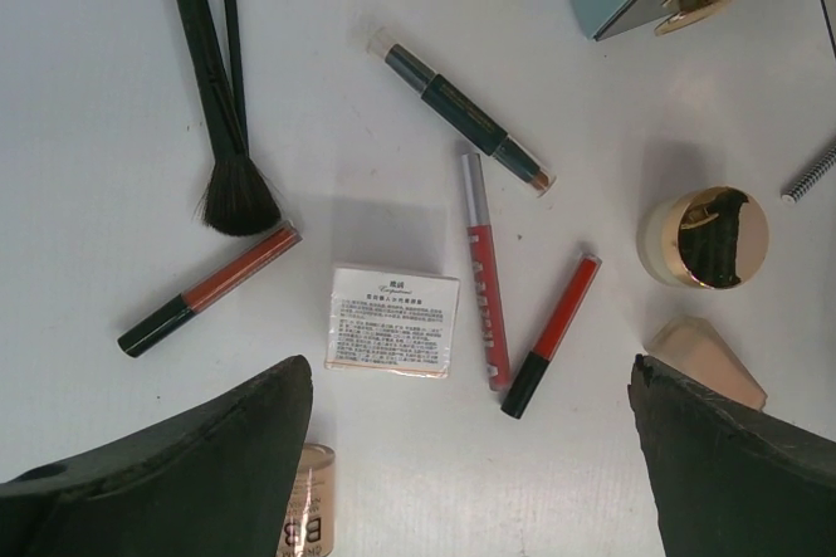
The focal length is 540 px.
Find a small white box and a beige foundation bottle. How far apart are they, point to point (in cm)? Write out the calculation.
Small white box: at (392, 313), depth ~ 24.7 cm
Beige foundation bottle: at (307, 533), depth ~ 26.9 cm
Offset in the image plane ~ 12.0 cm
Depth offset = 26.9 - 24.7 = 2.2 cm
Straight-line distance = sqrt(offset in the image plane**2 + depth offset**2) = sqrt(12.0**2 + 2.2**2) = 12.2 cm
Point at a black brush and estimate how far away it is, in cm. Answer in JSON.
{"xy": [240, 210], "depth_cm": 26.9}
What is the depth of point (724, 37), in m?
0.327
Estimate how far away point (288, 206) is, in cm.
28.9
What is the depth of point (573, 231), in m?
0.319
